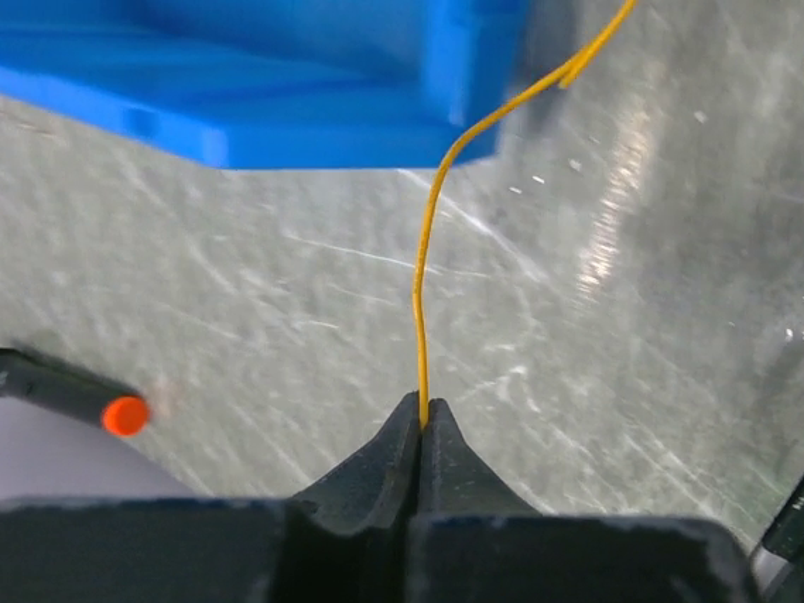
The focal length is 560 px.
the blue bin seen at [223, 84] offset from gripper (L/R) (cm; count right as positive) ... -7.1
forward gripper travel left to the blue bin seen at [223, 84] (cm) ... 10.0
